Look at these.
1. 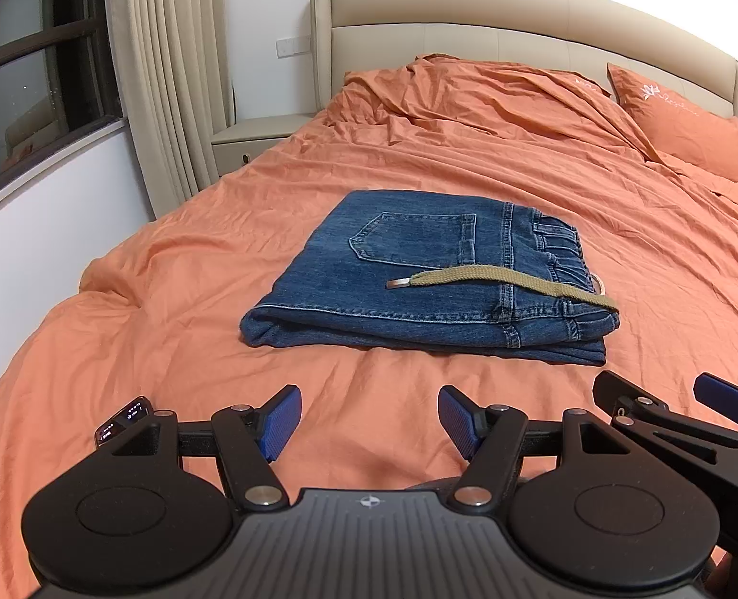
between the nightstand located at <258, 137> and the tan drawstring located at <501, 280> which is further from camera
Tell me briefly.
The nightstand, by depth.

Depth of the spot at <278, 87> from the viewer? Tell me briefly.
Estimated at 144.2cm.

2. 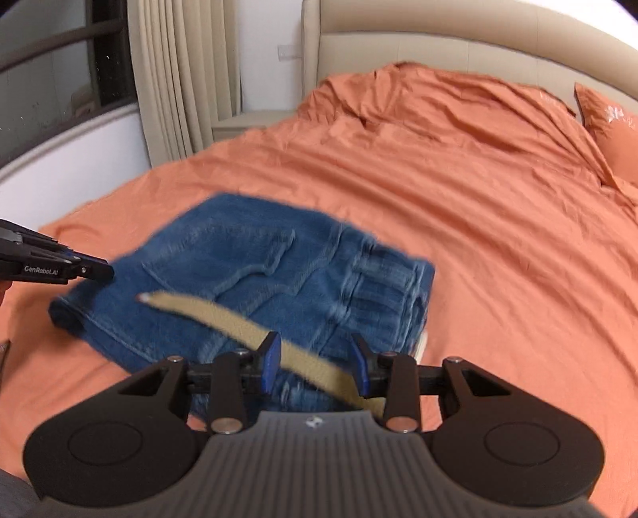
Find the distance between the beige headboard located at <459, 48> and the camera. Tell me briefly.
Maybe 79.9cm.

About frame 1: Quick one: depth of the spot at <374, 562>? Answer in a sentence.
The camera is 4.4cm from the spot at <374, 562>.

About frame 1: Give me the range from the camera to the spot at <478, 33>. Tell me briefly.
Somewhere near 101.0cm.

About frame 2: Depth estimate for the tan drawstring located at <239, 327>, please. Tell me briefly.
Somewhere near 20.2cm.

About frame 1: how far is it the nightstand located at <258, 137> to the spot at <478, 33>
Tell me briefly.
Approximately 94.7cm.

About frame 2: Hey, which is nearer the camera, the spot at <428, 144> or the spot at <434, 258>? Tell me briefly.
Going with the spot at <434, 258>.

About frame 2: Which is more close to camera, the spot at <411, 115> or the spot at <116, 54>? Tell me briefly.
Should be the spot at <411, 115>.

